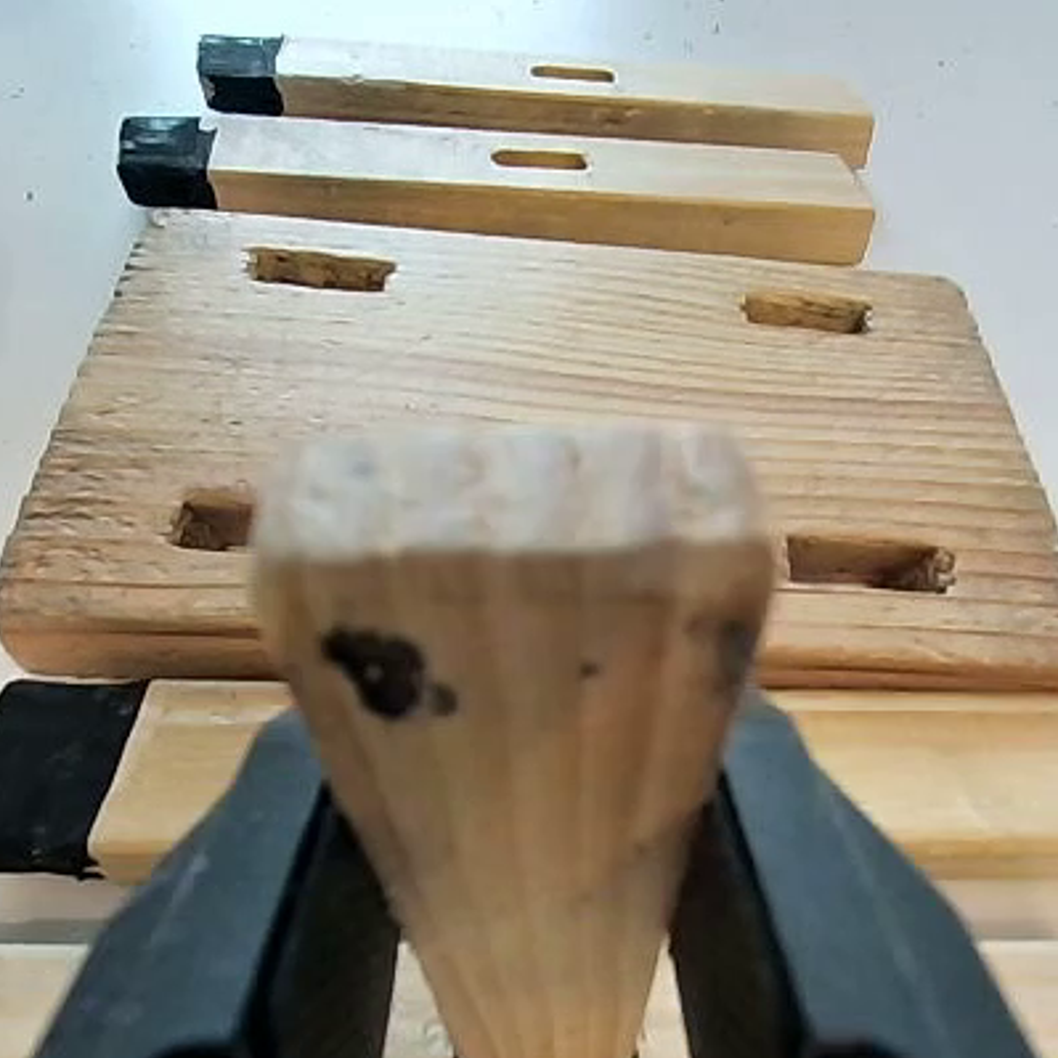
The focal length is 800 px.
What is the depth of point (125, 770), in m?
0.125
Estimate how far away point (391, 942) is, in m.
0.079
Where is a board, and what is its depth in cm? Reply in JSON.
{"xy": [247, 72], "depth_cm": 23.6}
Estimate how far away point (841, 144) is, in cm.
25.1
